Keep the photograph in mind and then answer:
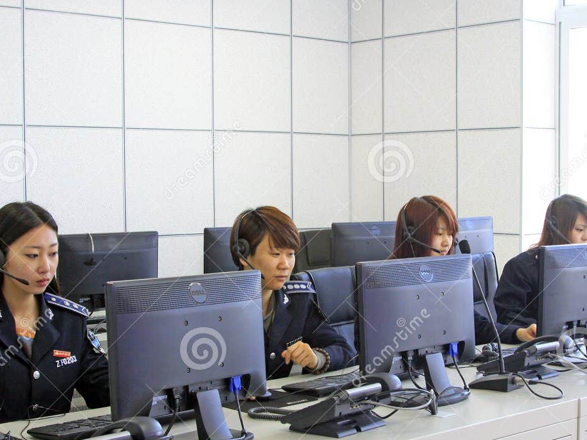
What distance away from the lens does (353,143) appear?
23.5 feet

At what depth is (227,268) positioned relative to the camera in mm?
4858

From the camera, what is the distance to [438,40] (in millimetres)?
6493

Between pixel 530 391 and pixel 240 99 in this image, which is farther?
pixel 240 99

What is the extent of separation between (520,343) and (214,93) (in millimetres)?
3256

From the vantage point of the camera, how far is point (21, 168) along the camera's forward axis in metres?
5.41

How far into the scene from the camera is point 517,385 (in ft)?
9.54

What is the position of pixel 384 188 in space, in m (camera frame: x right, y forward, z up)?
(0.66, 6.94, 0.22)

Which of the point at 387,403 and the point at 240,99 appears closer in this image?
the point at 387,403

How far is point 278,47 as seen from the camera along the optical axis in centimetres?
666

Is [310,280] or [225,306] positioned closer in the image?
[225,306]

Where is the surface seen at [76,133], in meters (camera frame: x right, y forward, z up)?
(-1.27, 5.66, 0.51)

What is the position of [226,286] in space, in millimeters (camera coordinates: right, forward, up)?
(-163, 2333, -161)

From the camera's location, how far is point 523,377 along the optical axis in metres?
2.96

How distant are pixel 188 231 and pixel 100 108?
3.18 ft

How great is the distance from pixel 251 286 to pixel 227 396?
0.92 feet

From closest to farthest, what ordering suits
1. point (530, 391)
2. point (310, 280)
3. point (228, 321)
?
1. point (228, 321)
2. point (530, 391)
3. point (310, 280)

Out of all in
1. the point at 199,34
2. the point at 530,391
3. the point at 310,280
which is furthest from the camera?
the point at 199,34

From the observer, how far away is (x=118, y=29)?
230 inches

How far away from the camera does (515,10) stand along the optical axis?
6.04m

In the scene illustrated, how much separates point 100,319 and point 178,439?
2.06 meters

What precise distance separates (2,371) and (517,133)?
13.7ft

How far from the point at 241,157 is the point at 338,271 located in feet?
10.1
